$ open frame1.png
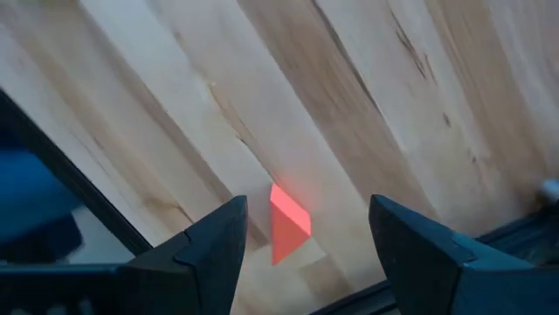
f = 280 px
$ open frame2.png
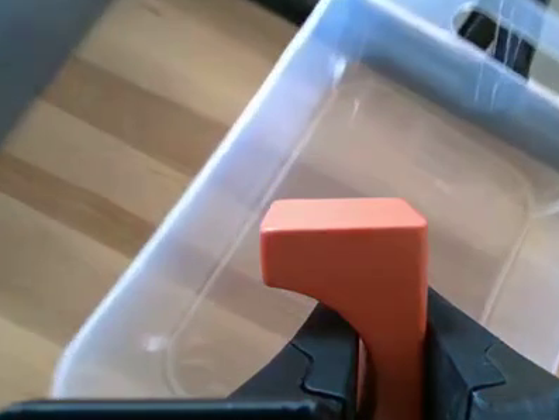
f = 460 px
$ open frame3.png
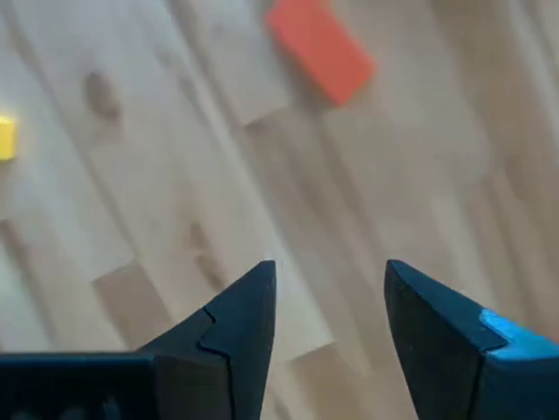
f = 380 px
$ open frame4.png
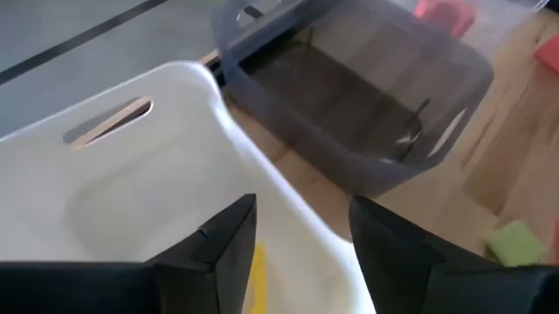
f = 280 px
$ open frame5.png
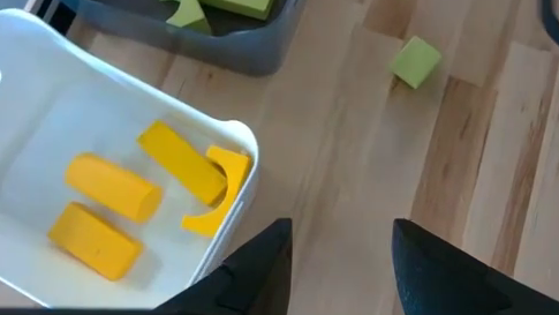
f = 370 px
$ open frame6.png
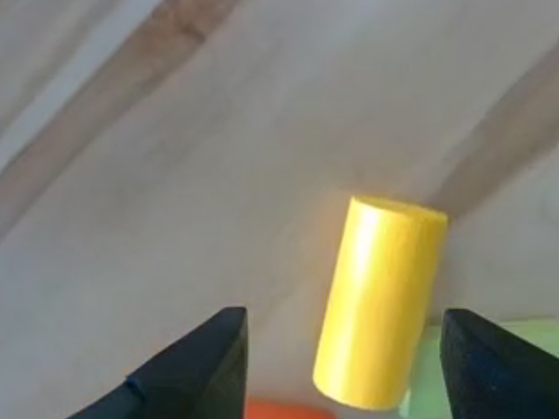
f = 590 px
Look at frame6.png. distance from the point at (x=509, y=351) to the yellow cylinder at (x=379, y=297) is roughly 8.6 cm
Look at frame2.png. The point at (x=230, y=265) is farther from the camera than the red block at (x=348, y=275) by 13.0 cm.
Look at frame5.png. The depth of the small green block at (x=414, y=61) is 29.4 cm.
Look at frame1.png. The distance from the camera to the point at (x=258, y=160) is 22.3 cm.
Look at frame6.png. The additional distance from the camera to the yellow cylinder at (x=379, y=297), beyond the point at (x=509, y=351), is 8.6 cm.
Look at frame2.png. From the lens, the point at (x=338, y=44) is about 20.5 cm away.
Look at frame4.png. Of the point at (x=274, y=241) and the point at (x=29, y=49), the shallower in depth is the point at (x=274, y=241).
